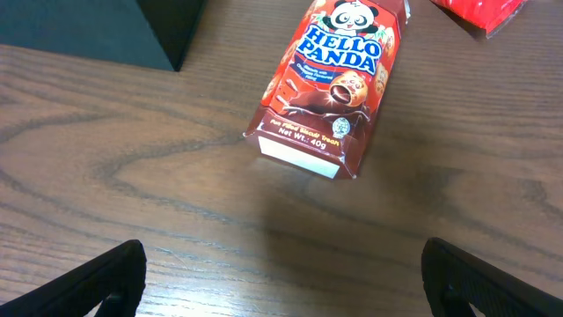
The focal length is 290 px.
### Which is farther away in this picture, the surface at [71, 107] or the surface at [550, 226]?
surface at [71, 107]

### I'd like the distance from the camera to the surface at [232, 129]. Measure in cm. A rough figure will do. Just the number.
22

### distance from camera to the surface at [352, 218] (cm)? A rough figure will do. Just the number.
20

### What's the range from the camera to the surface at [412, 235] (cm)? A rough figure will do. Just the number.
19

### Q: distance between the surface at [352, 218] and the surface at [412, 235] (cm)? A rough figure will do. Just the number.
4

### If I'm looking through this camera, how far away is the surface at [560, 158] (cm)? A rough figure will do. Just the number.
21

### Compute the depth of the surface at [372, 265] in camera coordinates. Measure in cm. A rough figure will do. Just the number.
19

